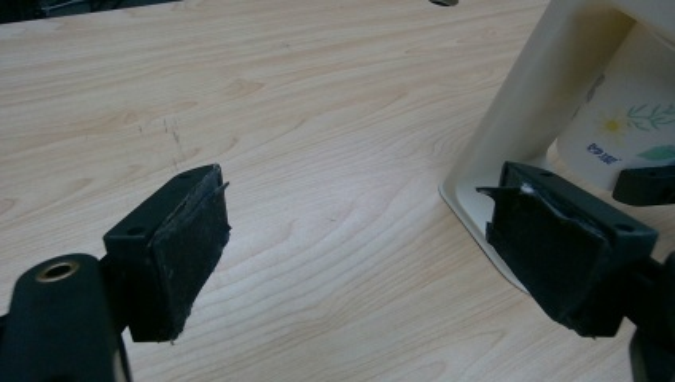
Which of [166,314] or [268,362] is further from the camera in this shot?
[268,362]

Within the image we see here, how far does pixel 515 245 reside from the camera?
9.3 centimetres

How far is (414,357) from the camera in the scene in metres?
0.217

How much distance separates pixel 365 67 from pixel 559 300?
34.3 centimetres

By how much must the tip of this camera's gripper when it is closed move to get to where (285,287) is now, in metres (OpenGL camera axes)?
(-0.040, -0.070, -0.127)

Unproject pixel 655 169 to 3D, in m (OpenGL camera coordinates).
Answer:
(0.165, 0.011, -0.178)

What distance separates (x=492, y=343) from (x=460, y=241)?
0.074 metres

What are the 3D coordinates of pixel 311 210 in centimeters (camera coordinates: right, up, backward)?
(-2.1, -1.5, -27.0)

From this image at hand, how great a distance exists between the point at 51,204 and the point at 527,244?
0.307 meters

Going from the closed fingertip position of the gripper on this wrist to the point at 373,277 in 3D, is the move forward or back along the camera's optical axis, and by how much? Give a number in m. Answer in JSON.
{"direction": "forward", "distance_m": 0.136}

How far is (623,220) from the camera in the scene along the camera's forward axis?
0.070 m

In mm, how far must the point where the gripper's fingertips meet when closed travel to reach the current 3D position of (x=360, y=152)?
205

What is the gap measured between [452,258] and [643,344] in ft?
0.654

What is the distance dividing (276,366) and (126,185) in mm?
179

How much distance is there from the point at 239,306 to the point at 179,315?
0.521 feet

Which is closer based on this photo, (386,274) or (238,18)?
(386,274)

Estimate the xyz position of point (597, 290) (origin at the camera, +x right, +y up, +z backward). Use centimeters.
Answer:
(5.3, -2.0, -7.0)

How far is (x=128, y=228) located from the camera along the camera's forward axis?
6.9cm

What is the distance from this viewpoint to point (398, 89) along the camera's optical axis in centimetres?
36.3

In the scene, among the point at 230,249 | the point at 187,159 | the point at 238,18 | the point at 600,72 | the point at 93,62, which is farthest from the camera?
the point at 238,18

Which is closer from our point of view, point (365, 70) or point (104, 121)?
point (104, 121)

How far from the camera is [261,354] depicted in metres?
0.210

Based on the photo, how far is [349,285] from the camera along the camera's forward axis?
0.786 feet

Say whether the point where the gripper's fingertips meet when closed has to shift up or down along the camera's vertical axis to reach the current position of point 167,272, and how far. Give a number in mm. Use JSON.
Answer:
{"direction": "down", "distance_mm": 22}

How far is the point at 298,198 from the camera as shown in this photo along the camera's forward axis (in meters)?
0.276

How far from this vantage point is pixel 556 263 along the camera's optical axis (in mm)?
79

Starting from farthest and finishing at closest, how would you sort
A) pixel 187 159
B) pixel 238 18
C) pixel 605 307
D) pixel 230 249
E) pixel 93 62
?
1. pixel 238 18
2. pixel 93 62
3. pixel 187 159
4. pixel 230 249
5. pixel 605 307
